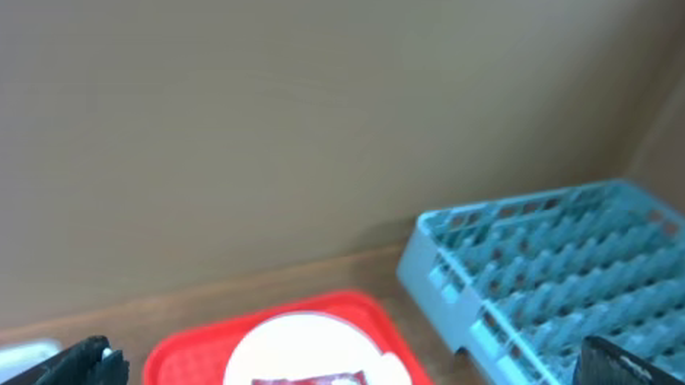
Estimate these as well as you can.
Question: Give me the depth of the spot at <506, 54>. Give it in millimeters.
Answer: Roughly 626 mm.

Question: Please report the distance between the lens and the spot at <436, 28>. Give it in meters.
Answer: Roughly 0.548 m.

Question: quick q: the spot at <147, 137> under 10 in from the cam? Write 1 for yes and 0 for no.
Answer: 0

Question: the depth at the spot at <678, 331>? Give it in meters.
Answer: Roughly 0.637 m.

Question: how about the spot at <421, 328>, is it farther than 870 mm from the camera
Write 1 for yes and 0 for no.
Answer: 0

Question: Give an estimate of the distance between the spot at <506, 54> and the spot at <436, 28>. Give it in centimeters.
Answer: Roughly 13.4 cm.

